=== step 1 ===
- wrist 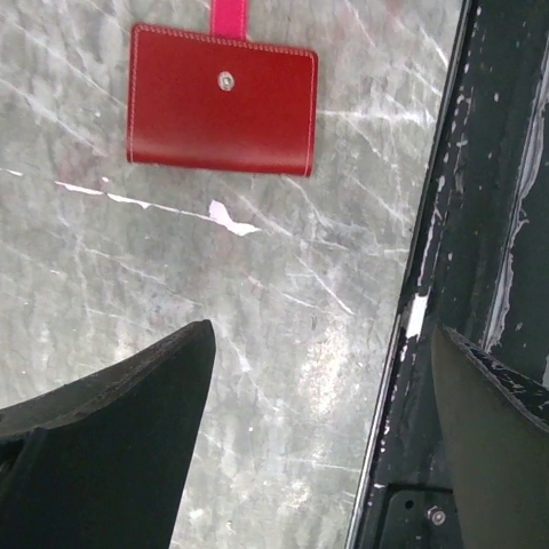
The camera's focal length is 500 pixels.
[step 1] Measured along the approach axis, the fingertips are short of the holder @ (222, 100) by 17.4 cm.
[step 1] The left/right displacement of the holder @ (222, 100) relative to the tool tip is 6.4 cm to the left.
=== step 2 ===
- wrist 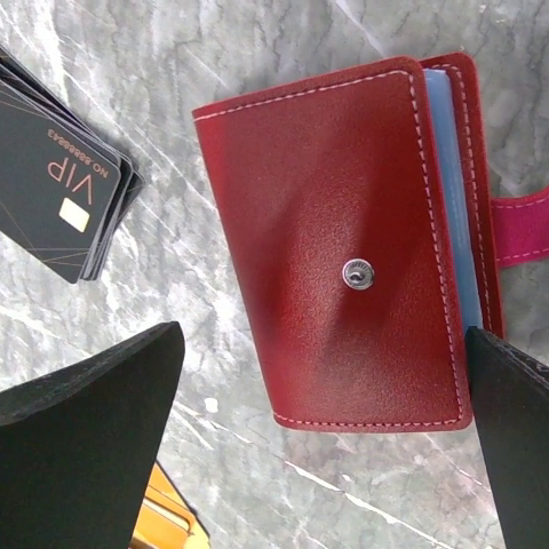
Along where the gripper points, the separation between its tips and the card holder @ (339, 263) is 0.8 cm.
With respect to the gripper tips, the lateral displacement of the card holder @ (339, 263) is 0.5 cm to the right.
